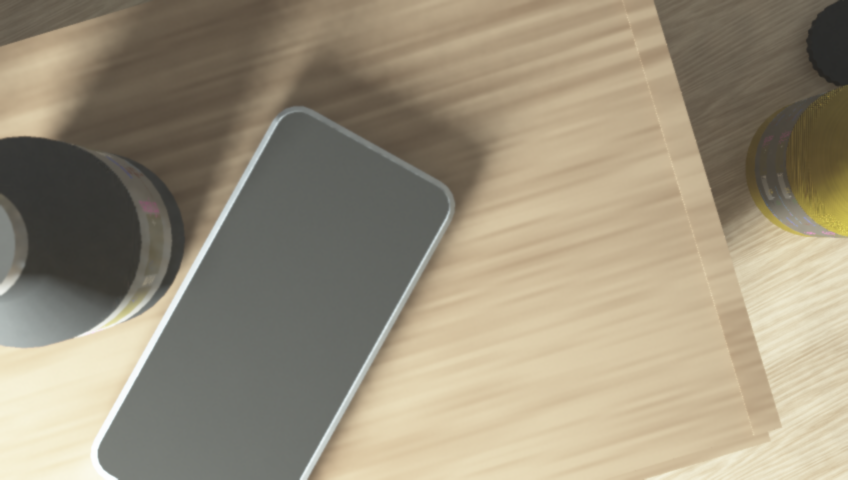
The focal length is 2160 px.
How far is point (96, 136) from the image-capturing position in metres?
0.748

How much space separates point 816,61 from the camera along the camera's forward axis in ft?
4.485

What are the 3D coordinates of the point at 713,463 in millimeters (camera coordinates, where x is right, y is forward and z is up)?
(185, 1385, -143)

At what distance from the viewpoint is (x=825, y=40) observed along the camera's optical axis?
1367 mm

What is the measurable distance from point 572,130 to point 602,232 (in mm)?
37

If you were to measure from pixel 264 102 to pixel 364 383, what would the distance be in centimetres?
10.3

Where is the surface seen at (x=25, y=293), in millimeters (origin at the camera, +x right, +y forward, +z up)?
(-104, 565, -14)

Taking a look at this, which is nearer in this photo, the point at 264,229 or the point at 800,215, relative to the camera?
the point at 264,229

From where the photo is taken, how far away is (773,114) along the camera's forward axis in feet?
4.501

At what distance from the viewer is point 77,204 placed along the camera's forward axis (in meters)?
0.586

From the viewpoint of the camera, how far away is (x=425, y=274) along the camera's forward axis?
2.455 feet

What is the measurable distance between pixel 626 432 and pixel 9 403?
0.701 feet

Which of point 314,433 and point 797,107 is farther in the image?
point 797,107

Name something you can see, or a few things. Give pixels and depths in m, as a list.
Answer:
- phone (278, 311): 0.740 m

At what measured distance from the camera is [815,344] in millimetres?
1384

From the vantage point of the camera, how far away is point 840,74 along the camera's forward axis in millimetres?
1367

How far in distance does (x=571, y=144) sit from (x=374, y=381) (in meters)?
0.107

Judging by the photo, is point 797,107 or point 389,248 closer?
point 389,248
